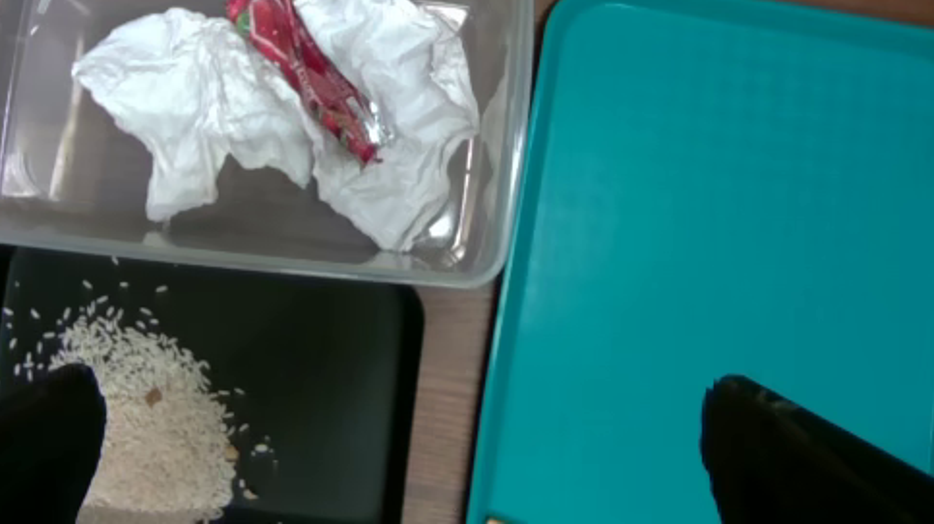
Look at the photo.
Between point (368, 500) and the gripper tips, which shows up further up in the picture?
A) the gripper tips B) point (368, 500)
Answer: A) the gripper tips
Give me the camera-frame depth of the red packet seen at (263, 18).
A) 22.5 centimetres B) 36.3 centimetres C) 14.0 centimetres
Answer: B) 36.3 centimetres
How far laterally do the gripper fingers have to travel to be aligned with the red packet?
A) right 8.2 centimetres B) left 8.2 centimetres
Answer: B) left 8.2 centimetres
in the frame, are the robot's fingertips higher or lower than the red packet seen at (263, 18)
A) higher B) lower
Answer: B) lower
